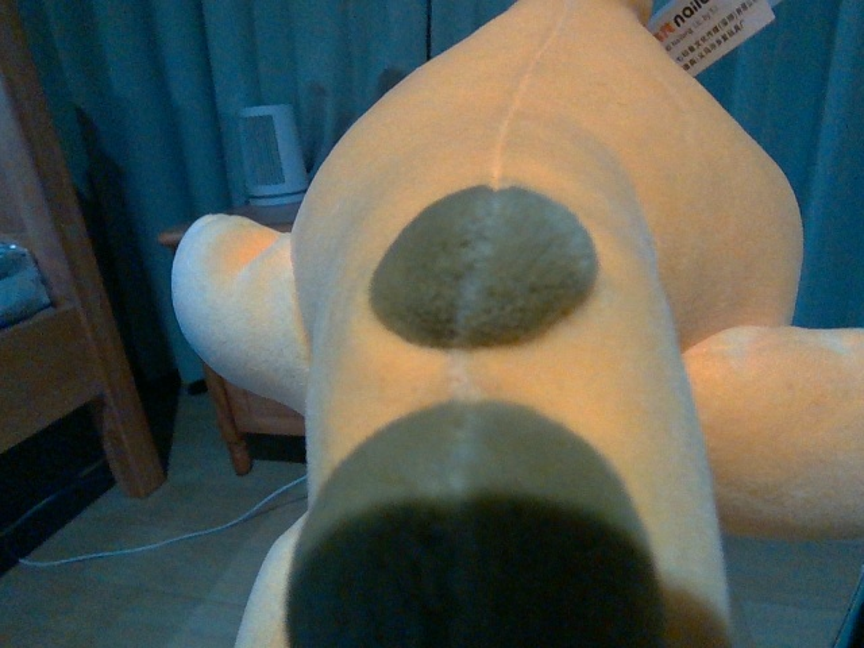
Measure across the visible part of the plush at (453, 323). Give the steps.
True span: about 13.6 cm
Edges: (181, 324), (789, 322)
Span in the image = sqrt((789 - 181)^2 + (324 - 322)^2) = 608 px
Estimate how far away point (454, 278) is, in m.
0.076
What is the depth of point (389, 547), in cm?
6.5
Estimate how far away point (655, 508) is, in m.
0.069
